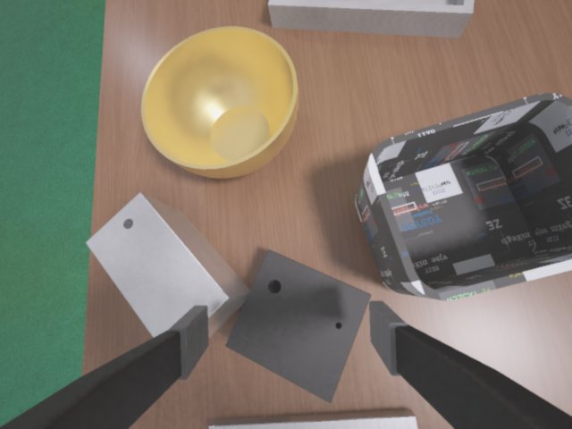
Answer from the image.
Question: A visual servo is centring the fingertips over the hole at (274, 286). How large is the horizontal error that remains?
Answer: 2.5 cm

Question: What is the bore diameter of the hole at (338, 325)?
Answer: 0.4 cm

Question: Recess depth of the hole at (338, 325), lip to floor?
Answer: 0.7 cm

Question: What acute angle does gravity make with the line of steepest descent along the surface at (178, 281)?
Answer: 90°

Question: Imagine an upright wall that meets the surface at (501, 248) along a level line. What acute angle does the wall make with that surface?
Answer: 90°

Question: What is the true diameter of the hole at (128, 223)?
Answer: 0.7 cm

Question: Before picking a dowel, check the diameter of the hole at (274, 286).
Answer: 1.0 cm

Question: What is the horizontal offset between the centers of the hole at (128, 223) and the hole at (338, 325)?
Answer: 15.6 cm

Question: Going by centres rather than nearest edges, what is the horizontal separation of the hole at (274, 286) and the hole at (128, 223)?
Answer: 10.4 cm

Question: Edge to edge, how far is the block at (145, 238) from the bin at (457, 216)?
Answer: 10.1 cm

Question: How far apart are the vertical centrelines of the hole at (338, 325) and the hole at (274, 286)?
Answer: 5.2 cm

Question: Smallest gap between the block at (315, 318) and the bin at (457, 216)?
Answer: 1.5 cm

